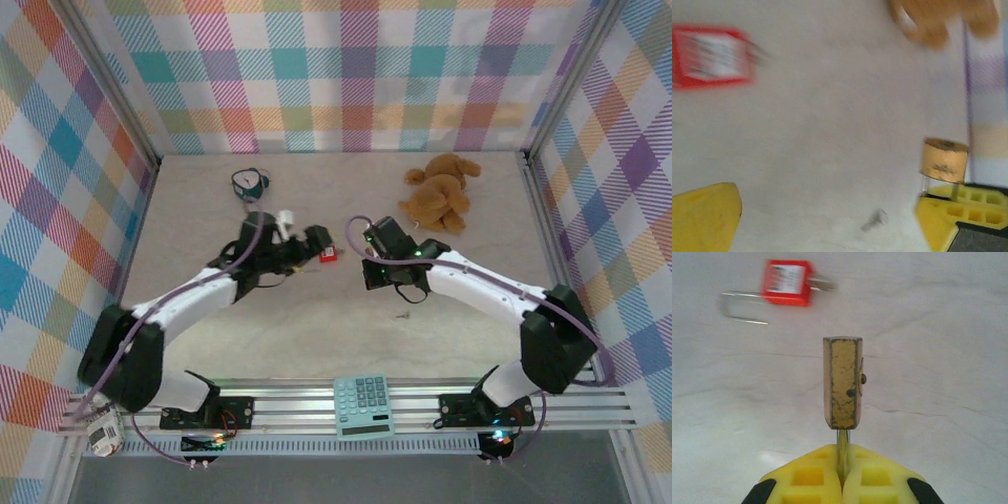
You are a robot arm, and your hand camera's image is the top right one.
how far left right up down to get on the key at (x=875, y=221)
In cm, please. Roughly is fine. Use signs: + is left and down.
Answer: (+0, +21)
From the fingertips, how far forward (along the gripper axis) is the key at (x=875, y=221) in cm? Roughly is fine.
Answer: 16
